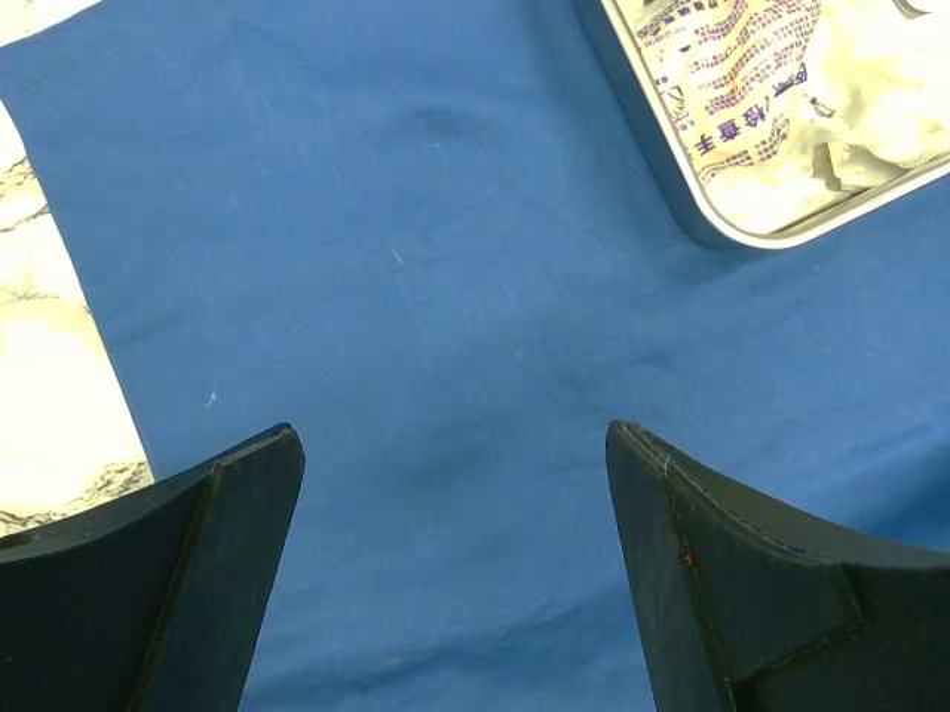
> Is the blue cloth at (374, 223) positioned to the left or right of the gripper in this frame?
Left.
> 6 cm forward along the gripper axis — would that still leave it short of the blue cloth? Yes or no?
Yes.
